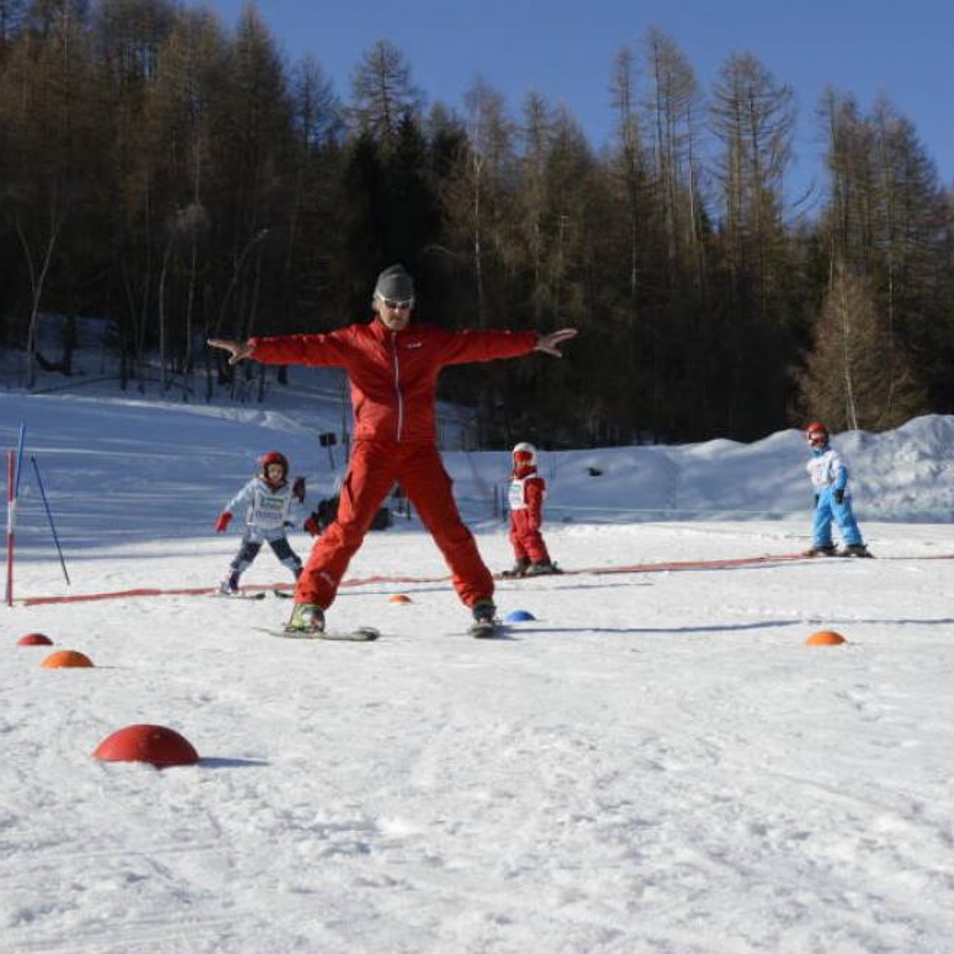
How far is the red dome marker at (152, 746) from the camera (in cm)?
360.2
